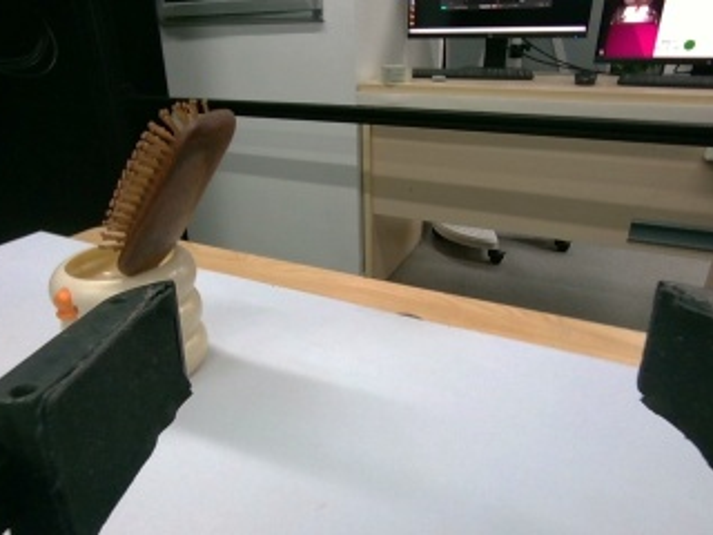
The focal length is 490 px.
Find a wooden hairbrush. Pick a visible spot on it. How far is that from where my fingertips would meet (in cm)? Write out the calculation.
Where the fingertips would meet: at (404, 295), depth ≈ 11.2 cm
Wooden hairbrush: at (181, 146), depth ≈ 28.2 cm
Forward = object depth − fingertip depth = 28.2 − 11.2 = 17.0 cm
Right of the fingertips ≈ -11.7 cm
Down from the fingertips ≈ -7.8 cm
Total distance = √(forward² + right² + down²) = √(17.0² + (-11.7)² + (-7.8)²) = 22.1 cm
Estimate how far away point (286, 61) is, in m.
1.508
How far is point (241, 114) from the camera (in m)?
1.297
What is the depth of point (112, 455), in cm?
7.1
